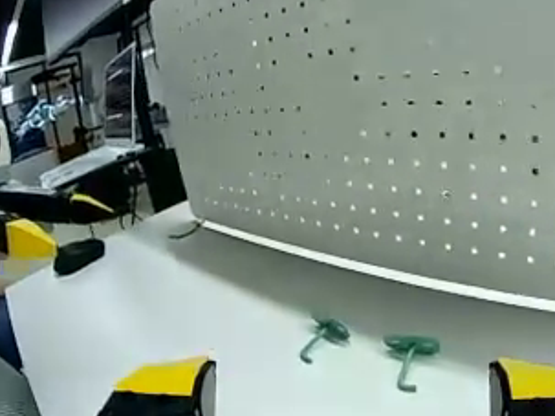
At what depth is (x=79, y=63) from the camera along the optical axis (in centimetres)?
355.0

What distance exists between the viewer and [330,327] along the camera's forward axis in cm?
32.4

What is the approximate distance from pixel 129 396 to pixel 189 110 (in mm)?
507

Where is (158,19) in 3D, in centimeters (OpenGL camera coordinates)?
(-19.4, 28.3, -52.8)

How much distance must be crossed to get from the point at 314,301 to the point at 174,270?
21.6 cm

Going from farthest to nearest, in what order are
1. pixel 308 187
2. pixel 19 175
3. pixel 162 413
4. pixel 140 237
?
pixel 19 175
pixel 140 237
pixel 308 187
pixel 162 413

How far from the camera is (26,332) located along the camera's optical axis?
1.335 ft

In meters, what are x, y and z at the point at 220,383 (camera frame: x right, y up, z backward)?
(-0.051, -0.145, -0.297)

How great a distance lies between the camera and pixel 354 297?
1.220ft

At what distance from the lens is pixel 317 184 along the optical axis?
0.411 meters

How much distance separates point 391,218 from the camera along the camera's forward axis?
359 mm

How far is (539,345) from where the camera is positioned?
9.44 inches

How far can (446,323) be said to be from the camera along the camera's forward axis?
0.300 metres

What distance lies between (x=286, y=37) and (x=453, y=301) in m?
0.305

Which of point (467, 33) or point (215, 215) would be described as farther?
point (215, 215)

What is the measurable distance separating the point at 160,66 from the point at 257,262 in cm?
34.3

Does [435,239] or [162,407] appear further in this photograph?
[435,239]
